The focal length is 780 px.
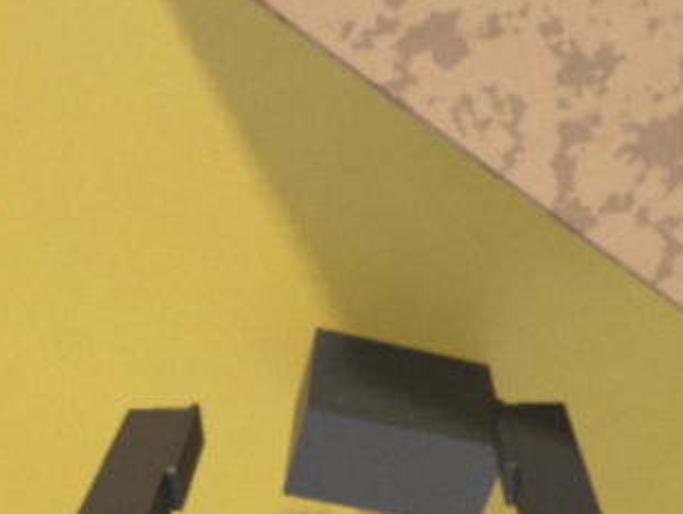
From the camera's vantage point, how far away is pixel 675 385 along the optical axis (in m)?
0.20

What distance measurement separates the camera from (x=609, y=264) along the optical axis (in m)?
0.18

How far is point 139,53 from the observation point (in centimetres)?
16.4

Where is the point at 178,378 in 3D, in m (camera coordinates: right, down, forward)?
(-0.040, 0.031, 0.199)

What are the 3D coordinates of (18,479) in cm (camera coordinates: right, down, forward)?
(-8.5, 5.9, 21.5)

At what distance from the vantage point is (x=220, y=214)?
17.9 centimetres

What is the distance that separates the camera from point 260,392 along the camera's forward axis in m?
0.20

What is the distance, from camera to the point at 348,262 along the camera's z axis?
18.3cm

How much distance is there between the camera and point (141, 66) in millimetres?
165

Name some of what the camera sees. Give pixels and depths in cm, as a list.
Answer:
- block [394,431]: 16.4 cm
- box [679,9]: 7.3 cm

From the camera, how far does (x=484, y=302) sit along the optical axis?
0.612ft
